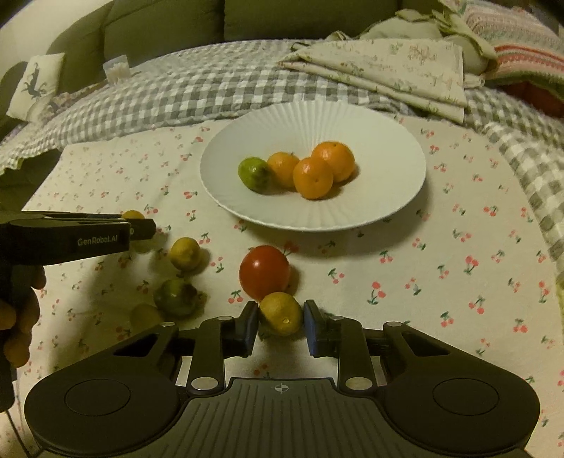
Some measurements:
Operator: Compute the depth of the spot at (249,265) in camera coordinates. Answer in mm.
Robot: 171 mm.
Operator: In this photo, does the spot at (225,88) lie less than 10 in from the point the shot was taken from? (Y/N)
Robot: N.
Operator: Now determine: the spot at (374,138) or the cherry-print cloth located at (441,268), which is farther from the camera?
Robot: The spot at (374,138).
